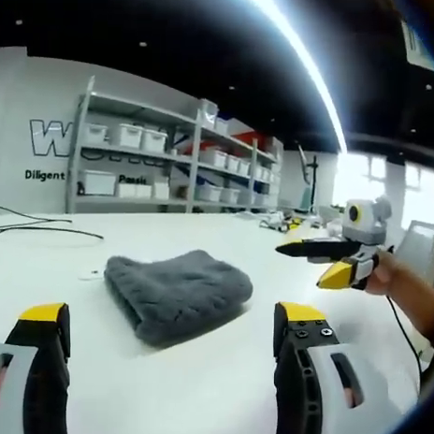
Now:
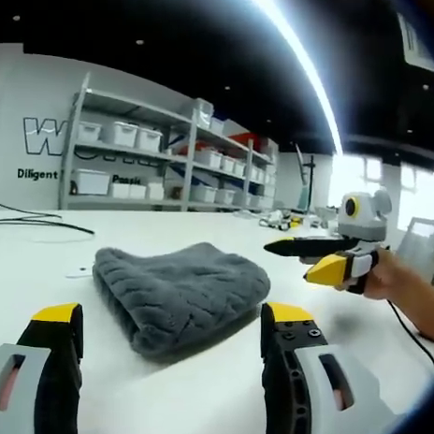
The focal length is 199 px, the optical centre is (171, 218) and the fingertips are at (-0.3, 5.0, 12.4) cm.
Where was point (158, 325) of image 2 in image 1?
[156, 317]
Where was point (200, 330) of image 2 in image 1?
[188, 323]
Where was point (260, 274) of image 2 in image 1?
[242, 279]
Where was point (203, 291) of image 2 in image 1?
[191, 293]
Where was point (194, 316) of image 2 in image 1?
[183, 312]
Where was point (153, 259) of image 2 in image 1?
[155, 265]
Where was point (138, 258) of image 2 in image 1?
[143, 264]
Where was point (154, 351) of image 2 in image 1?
[152, 337]
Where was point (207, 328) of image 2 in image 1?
[193, 322]
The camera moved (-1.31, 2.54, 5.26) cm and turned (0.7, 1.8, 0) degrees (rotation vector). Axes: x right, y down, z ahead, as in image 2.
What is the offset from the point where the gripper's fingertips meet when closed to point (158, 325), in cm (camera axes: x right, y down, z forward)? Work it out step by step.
In image 1: (156, 317)
Lens distortion: too large to triangulate
Depth ≈ 13.7 cm
Right of the camera ≈ -1.0 cm
Down from the camera ≈ 8.2 cm
From the fingertips = (right, down, depth) - fingertips = (-1.0, 8.2, 13.7) - (-0.3, 5.0, 12.4) = (-0.7, 3.2, 1.3) cm
Between the fingers? no
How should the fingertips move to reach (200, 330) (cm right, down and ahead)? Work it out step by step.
In image 1: (188, 323)
Lens distortion: too large to triangulate
Depth ≈ 15.6 cm
Right of the camera ≈ 2.6 cm
Down from the camera ≈ 10.1 cm
From the fingertips = (right, down, depth) - fingertips = (2.6, 10.1, 15.6) - (-0.3, 5.0, 12.4) = (2.9, 5.1, 3.2) cm
Between the fingers? no
